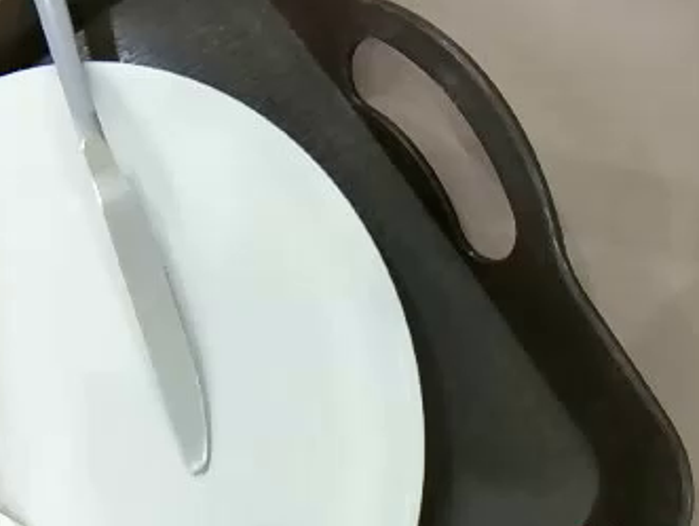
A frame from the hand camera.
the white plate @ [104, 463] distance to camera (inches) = 9.1
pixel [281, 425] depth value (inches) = 8.7
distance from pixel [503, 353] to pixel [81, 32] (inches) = 7.8
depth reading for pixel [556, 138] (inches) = 9.8
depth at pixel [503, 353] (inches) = 9.3
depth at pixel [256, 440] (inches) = 8.7
